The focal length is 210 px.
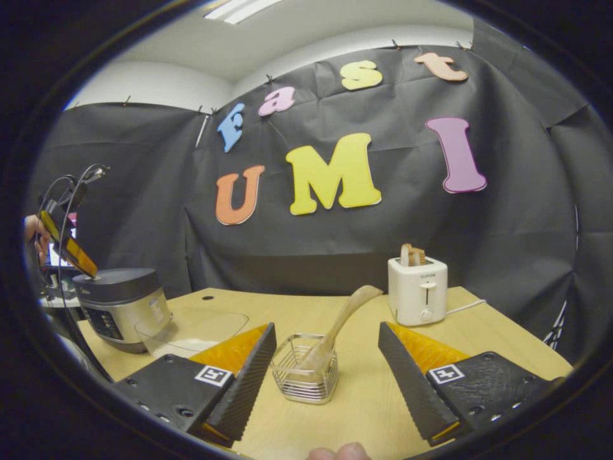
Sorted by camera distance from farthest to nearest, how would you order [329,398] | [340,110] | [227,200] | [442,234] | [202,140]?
[202,140] → [227,200] → [340,110] → [442,234] → [329,398]

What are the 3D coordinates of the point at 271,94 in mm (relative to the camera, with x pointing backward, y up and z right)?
(-991, 924, -226)

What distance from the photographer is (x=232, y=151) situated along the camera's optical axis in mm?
1093

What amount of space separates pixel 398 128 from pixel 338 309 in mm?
726

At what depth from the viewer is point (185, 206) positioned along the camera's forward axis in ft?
4.097

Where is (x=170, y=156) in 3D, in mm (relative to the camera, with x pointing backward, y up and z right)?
(-1176, 621, -982)

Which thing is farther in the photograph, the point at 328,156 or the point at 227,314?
the point at 328,156

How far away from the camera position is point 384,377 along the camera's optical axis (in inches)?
9.09

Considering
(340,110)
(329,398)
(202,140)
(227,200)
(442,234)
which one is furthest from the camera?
(202,140)

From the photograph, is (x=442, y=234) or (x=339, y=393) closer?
(x=339, y=393)

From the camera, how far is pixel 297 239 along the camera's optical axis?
795 mm

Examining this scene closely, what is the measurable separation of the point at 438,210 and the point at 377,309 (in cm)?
39.0

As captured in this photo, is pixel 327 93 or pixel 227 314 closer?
pixel 227 314

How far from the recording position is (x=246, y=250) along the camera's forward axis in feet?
2.992

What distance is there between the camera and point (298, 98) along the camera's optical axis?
883 mm

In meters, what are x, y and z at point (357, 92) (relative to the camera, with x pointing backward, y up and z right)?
(-0.713, 0.695, 0.203)

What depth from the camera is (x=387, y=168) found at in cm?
62.7

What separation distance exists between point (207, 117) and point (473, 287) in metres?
2.082

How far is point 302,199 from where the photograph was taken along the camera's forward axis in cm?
79.9

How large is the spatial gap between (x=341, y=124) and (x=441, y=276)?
2.350 ft

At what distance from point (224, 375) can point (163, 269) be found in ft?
4.403

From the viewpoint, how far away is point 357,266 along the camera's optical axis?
68.2 cm

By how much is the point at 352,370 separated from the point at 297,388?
0.124 m
